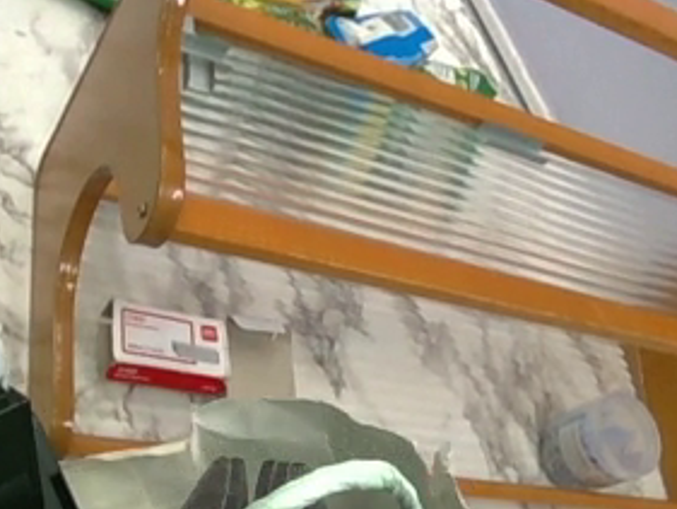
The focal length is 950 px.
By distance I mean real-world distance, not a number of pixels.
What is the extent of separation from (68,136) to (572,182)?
286 mm

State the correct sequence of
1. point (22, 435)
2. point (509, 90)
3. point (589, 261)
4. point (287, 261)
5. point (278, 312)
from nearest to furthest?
point (22, 435), point (287, 261), point (589, 261), point (278, 312), point (509, 90)

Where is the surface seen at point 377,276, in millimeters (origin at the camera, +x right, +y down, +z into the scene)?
(17, 10, 421)

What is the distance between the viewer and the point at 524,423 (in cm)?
65.9

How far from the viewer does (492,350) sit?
682mm

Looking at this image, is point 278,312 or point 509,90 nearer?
point 278,312

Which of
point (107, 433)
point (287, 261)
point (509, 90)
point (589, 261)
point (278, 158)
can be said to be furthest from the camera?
point (509, 90)

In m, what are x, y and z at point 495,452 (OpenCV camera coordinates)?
(0.104, 0.132, 0.628)

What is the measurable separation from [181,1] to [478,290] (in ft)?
0.608

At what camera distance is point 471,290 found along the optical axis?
449mm

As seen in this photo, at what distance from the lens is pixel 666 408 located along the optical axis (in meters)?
0.724

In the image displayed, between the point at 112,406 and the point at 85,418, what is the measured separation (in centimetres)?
1.7

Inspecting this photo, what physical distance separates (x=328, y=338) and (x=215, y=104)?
0.217 meters

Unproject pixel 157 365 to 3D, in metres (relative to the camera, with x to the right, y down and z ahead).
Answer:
(-0.095, 0.058, 0.490)

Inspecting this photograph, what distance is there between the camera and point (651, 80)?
0.832m

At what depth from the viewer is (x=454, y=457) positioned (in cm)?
60.6

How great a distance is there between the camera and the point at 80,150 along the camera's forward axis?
46.9 cm

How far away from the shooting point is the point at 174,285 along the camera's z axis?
561 mm

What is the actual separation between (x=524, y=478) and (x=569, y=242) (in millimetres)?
185

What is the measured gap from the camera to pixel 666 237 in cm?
59.2

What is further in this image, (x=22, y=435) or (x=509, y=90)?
(x=509, y=90)

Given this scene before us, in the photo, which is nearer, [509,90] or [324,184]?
[324,184]

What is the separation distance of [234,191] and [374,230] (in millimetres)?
72
